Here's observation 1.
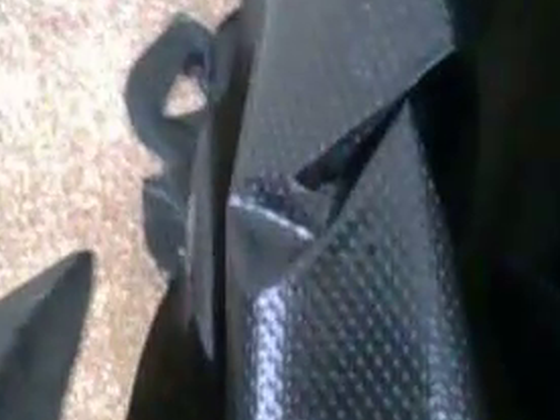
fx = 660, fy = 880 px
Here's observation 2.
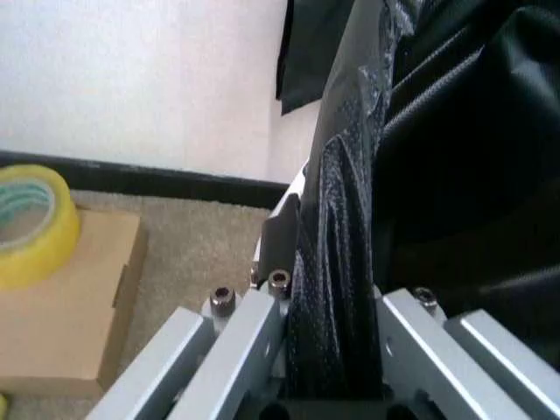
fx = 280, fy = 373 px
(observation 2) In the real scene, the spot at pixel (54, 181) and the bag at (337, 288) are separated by 0.444 m, point to point.
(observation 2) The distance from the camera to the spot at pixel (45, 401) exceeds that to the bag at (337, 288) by 0.257 m.
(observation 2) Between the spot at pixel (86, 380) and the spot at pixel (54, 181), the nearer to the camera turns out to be the spot at pixel (86, 380).
